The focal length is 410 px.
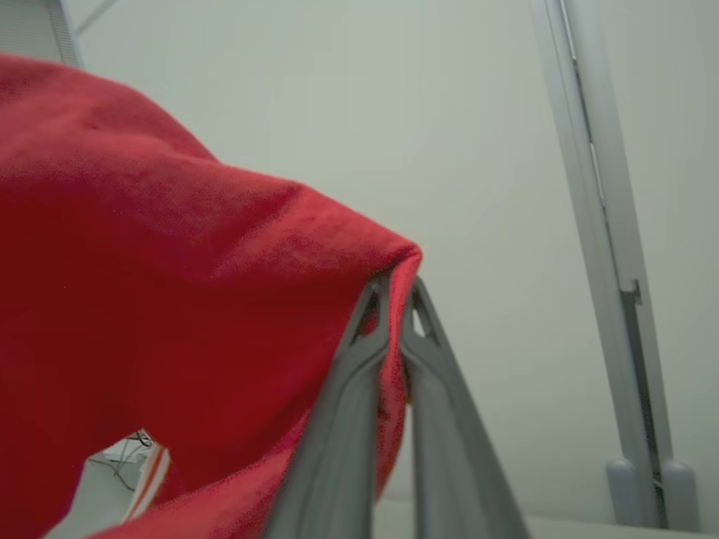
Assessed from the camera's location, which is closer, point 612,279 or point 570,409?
point 612,279

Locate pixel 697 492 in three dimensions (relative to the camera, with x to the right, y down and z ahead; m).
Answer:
(0.453, 0.303, 0.486)

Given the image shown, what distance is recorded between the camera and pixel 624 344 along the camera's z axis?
501 mm

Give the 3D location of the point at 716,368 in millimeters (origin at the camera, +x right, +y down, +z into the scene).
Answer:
(441, 124, 448)

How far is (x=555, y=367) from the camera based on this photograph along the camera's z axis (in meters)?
0.554

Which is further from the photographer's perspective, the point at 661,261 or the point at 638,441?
the point at 638,441

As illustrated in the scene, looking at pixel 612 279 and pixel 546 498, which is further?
pixel 546 498

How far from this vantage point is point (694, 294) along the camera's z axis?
0.447 metres

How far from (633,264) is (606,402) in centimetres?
20.0

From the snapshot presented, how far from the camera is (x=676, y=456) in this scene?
493 mm

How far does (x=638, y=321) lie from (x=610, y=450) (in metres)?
0.200

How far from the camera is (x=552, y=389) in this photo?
563 millimetres

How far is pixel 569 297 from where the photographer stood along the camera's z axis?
1.658 feet

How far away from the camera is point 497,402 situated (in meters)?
0.611

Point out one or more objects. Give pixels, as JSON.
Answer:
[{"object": "grey post", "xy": [600, 219]}, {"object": "garment", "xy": [124, 260]}]

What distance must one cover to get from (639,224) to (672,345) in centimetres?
16.7

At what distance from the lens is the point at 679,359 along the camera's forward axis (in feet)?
1.542

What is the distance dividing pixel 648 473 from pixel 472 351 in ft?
0.969
